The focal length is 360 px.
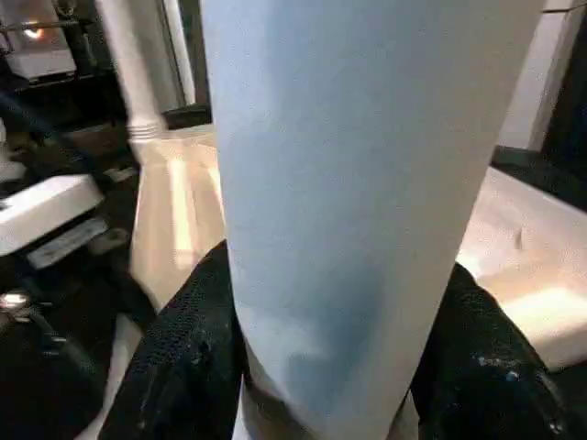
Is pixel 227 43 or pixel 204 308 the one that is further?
pixel 204 308

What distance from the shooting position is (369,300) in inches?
2.37

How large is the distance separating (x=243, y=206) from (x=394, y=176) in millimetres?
25

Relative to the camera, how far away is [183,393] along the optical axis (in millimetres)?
60

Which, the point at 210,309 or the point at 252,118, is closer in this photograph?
the point at 252,118

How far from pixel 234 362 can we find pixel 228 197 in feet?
0.115

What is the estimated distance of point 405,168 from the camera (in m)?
0.049

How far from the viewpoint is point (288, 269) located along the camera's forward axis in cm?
6.0

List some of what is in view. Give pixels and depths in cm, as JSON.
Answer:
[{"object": "leg", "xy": [358, 183], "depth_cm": 5.0}]

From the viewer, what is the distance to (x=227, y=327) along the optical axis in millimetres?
72

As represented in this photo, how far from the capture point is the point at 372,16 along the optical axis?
0.131 ft

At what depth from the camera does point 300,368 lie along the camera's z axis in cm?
6.8

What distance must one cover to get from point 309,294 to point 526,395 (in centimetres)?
3.8

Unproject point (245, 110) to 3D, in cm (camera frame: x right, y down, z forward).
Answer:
(-0.7, -1.6, 5.1)

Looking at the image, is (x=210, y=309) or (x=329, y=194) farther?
(x=210, y=309)

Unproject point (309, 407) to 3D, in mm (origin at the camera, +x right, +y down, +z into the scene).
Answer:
(3, 37, 71)

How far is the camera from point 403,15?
0.040 metres
